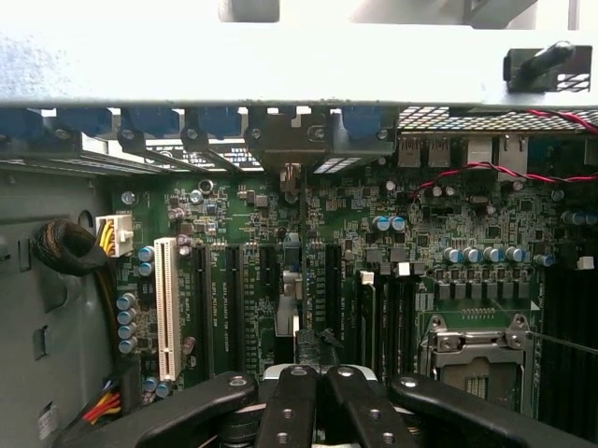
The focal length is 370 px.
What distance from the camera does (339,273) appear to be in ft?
0.75

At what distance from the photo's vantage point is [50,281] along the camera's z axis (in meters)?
0.18

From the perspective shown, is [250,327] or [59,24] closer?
[59,24]

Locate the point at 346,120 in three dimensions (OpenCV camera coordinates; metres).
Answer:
(0.014, -0.032, 0.110)

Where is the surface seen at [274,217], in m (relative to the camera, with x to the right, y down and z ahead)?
(-0.015, -0.006, 0.230)

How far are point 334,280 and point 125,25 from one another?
181 mm

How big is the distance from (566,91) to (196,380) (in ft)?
0.78

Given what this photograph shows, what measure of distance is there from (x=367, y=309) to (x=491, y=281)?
86mm

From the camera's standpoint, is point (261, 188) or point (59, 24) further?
point (261, 188)

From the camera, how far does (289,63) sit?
77mm

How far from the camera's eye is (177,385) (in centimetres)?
23.5

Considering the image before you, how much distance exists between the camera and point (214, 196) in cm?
22.7

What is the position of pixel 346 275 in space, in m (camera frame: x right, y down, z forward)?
(0.030, 0.030, 0.233)

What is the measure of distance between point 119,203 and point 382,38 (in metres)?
0.20

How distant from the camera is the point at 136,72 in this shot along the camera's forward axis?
0.249ft

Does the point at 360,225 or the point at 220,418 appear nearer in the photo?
the point at 220,418

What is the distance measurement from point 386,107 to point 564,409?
258 mm

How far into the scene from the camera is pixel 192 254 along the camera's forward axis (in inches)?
8.86

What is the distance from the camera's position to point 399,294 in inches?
9.13

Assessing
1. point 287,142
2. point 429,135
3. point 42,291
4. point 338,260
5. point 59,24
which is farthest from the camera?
point 338,260

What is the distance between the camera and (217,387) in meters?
0.09

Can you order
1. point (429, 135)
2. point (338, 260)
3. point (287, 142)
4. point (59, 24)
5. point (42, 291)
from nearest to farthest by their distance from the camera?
1. point (59, 24)
2. point (287, 142)
3. point (42, 291)
4. point (429, 135)
5. point (338, 260)

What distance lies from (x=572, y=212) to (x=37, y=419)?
316mm
